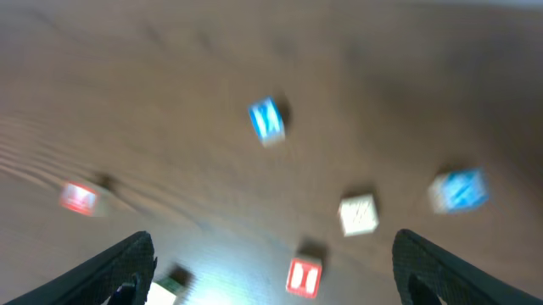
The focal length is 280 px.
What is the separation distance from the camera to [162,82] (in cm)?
37.3

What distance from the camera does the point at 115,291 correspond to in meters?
0.07

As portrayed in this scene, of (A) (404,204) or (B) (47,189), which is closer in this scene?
(A) (404,204)

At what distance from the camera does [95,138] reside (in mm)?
373

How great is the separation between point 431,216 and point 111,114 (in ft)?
1.36

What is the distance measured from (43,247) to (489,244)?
52.3 centimetres

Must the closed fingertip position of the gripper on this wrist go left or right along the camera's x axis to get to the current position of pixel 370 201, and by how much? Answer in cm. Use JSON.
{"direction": "right", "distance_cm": 10.1}

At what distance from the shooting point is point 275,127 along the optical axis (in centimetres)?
30.4

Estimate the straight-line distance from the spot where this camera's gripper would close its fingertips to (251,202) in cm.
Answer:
23.0

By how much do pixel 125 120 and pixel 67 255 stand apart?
18.7 centimetres

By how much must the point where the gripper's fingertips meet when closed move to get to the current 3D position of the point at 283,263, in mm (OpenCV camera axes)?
(17, 89, 209)

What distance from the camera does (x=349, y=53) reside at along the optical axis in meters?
0.34

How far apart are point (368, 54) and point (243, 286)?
12.19 inches

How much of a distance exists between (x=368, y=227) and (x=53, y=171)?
0.41 meters

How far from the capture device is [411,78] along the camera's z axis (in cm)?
32.1

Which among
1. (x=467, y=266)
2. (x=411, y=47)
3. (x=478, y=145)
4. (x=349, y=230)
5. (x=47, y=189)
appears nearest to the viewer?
(x=467, y=266)

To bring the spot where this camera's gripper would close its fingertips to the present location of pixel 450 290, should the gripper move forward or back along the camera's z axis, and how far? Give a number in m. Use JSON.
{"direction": "back", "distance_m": 0.028}

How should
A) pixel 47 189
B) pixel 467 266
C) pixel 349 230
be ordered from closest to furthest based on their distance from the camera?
pixel 467 266 < pixel 349 230 < pixel 47 189

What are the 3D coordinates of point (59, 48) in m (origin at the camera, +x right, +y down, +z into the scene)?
(-0.318, -0.156, 0.415)

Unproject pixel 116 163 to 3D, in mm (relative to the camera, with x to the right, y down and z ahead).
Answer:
(-201, 17, 360)

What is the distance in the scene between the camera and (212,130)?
348 millimetres

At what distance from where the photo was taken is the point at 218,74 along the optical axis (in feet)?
1.19

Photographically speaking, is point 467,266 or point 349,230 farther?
point 349,230

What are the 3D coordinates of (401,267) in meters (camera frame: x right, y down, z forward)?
(0.044, 0.038, 0.090)

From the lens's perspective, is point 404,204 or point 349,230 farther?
point 404,204

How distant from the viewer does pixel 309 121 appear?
33.0 cm

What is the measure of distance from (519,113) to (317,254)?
0.27m
